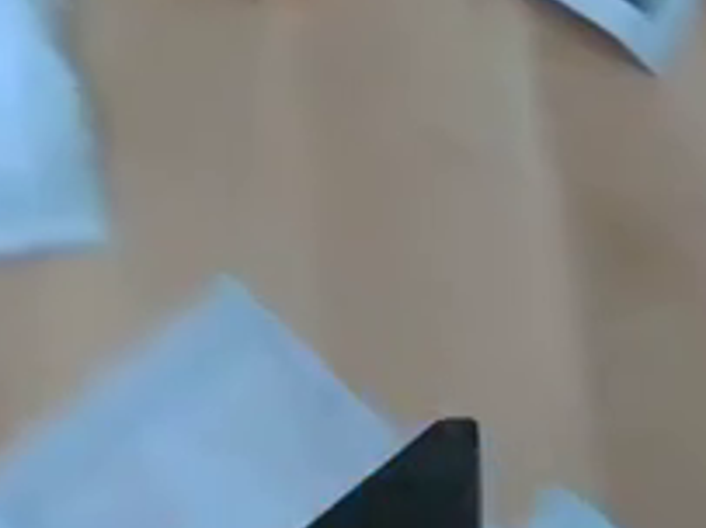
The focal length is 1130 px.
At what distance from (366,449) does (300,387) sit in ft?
0.048

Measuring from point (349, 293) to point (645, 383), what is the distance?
0.056 metres

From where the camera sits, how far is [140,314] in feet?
0.613

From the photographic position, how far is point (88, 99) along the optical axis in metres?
0.202

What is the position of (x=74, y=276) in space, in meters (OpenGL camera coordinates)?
(-0.043, -0.002, -0.187)

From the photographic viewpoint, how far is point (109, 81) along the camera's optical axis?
0.670ft

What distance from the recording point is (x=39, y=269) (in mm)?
187

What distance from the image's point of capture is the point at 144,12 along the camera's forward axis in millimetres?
212

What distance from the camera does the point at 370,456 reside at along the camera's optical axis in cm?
18.4

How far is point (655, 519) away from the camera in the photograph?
18.9 cm

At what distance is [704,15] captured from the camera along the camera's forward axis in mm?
243

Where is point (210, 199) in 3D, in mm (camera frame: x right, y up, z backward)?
(-23, 11, -198)

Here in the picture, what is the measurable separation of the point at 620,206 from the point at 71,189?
10.0cm

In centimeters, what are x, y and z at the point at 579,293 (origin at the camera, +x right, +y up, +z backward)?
(4.2, -0.5, -20.5)

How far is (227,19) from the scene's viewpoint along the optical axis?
0.215 metres

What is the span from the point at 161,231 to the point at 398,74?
0.056 meters
